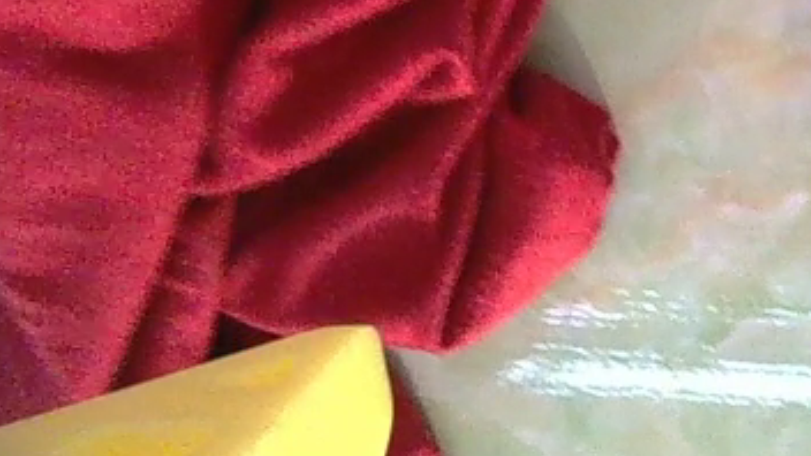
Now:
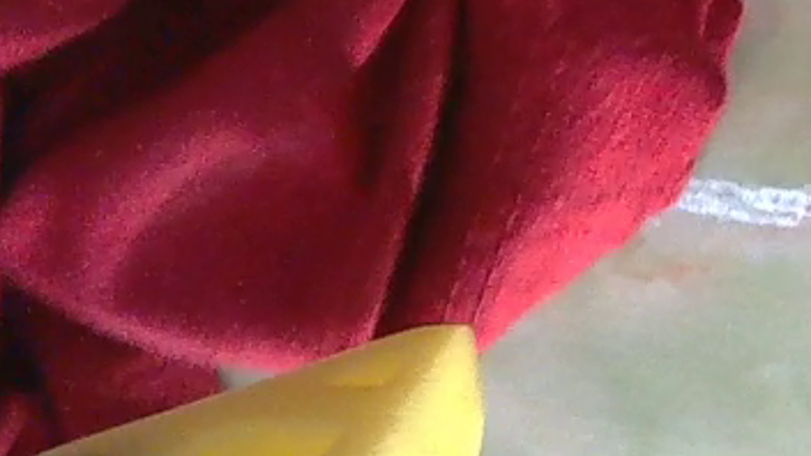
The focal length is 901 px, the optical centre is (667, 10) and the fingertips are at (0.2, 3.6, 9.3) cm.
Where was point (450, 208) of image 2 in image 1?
[483, 246]
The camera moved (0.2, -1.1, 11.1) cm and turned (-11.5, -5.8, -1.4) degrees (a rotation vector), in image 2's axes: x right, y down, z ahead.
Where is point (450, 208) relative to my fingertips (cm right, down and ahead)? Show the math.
Same point in image 1: (483, 246)
Lens distortion: small
Corrected for the turn = (483, 246) rotated by (11.5, 5.8, 1.4) degrees = (578, 55)
Shift in y = 55 − 208 = -153 px
Pixels from centre = 55 − 10 = 45 px
Depth = (focal length × move down − pixels from centre × move ahead) / shift = (901 × (-1.1) − 45 × 11.1) / (-153) = (-991.1 − 499.5) / (-153) = -1490.6 / (-153) = 9.7 cm
Right of the camera = (x − centre x) × depth / focal length = (450 − 667) × 9.7 / 901 = -2.3 cm
Down from the camera = (y − centre y) × depth / focal length = (208 − 10) × 9.7 / 901 = 2.1 cm
Offset = (right, down, depth) − fingertips = (-2.3, 2.1, 9.7) − (0.2, 3.6, 9.3) = (-2.5, -1.5, 0.4) cm
Between the fingers? maybe
